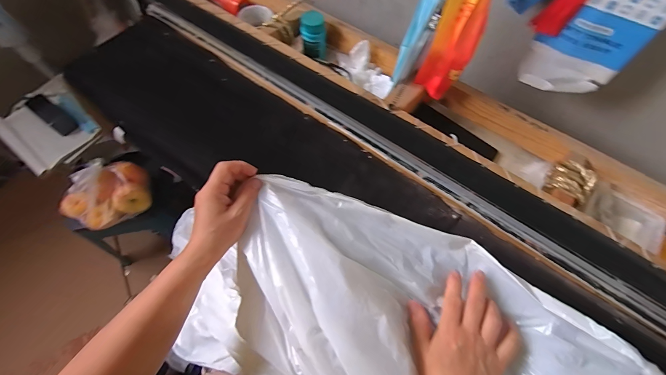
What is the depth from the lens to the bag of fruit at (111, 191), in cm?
79.4
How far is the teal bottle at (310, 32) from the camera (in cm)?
57.4
